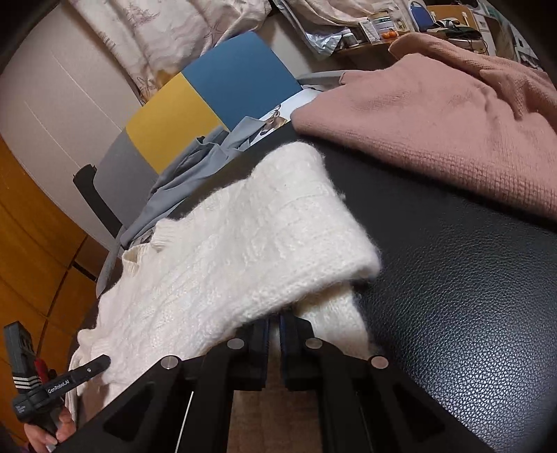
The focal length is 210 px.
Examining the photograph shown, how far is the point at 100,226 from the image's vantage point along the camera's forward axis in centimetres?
118.6

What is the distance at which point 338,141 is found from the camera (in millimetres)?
205

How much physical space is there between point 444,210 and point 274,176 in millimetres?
125

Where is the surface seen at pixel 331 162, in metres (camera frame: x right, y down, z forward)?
(0.061, -0.084, 0.207)

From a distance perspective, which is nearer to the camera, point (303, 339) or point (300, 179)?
point (303, 339)

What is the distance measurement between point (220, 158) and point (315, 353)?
2.363ft

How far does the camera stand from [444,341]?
0.068 meters

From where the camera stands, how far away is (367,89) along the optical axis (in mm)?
207

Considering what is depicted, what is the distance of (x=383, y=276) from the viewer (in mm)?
109

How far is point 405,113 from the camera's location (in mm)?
145

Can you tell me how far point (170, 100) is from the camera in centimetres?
70.9

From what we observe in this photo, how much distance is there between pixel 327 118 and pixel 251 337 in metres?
0.247

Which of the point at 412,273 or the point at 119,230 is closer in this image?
the point at 412,273

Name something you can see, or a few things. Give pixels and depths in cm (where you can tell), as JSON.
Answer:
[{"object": "pink knitted garment", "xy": [434, 115], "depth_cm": 12.1}, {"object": "black leather table", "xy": [469, 278]}]

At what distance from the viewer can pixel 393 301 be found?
3.81 inches

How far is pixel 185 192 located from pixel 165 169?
22.4 cm

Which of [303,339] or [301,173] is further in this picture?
[301,173]

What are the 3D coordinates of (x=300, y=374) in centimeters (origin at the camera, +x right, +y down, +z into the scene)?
(1.0, 4.6, 6.6)
